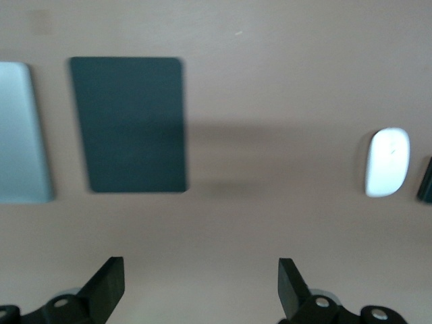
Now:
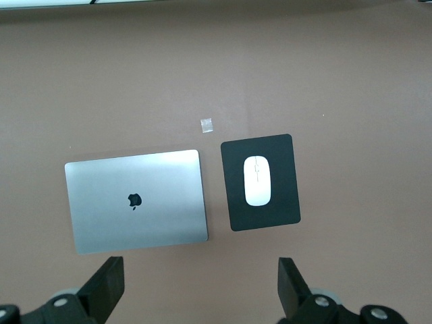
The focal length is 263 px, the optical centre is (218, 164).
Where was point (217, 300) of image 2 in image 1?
[71, 272]
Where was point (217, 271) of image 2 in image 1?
[69, 239]
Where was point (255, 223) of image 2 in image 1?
[121, 185]
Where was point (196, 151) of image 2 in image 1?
[22, 66]
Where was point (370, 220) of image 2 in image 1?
[283, 198]
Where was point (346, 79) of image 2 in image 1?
out of view
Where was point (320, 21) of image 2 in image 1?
out of view
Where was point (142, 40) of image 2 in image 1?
out of view
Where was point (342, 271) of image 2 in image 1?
[235, 254]
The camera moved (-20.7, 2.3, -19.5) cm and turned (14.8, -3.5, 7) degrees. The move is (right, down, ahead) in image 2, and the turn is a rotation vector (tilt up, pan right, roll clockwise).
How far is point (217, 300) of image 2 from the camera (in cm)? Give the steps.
Match in image 1: (71, 272)
Lens distortion: small
Corrected for the turn = (71, 272) rotated by (-14.8, 3.5, -7) degrees = (90, 377)
Parallax in x = 90 - 217 = -127 px
Pixels from centre = 90 - 218 = -128 px
Depth = (focal length * move right - pixels from centre * move ahead) / parallax = (263 * (-20.7) - (-128) * (-19.5)) / (-127) = (-5444.1 - 2496) / (-127) = -7940.1 / (-127) = 62.5 cm
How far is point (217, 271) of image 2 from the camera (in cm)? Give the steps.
Match in image 1: (69, 239)
Lens distortion: small
Corrected for the turn = (69, 239) rotated by (-14.8, 3.5, -7) degrees = (88, 335)
Parallax in x = 88 - 217 = -129 px
Pixels from centre = 88 - 218 = -130 px
Depth = (focal length * move right - pixels from centre * move ahead) / parallax = (263 * (-20.7) - (-130) * (-19.5)) / (-129) = (-5444.1 - 2535) / (-129) = -7979.1 / (-129) = 61.9 cm
